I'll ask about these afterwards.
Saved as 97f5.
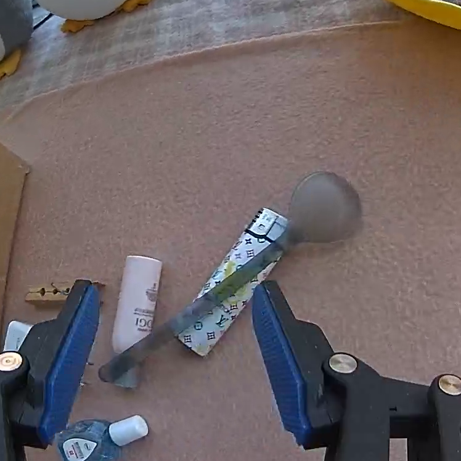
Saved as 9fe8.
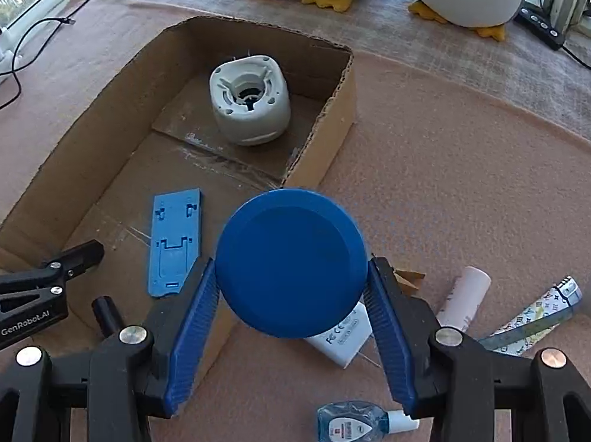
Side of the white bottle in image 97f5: left.
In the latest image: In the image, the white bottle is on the right.
